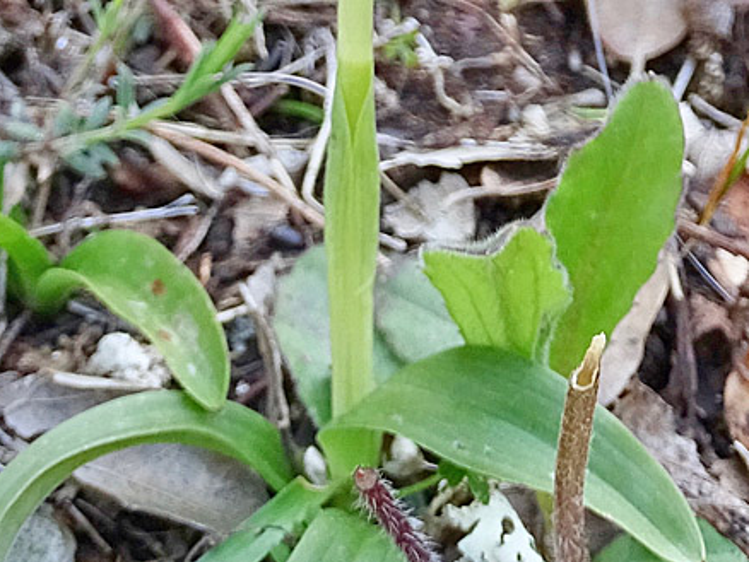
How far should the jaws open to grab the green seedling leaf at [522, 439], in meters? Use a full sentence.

The green seedling leaf at [522, 439] measures 0.016 meters across.

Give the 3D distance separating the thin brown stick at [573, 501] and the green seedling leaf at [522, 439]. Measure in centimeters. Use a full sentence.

The thin brown stick at [573, 501] and the green seedling leaf at [522, 439] are 1.5 centimeters apart.

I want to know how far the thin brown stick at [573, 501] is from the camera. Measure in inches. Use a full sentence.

Relative to the camera, the thin brown stick at [573, 501] sits at a depth of 7.7 inches.

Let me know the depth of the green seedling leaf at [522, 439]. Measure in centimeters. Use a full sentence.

The distance between the lens and the green seedling leaf at [522, 439] is 20.8 centimeters.

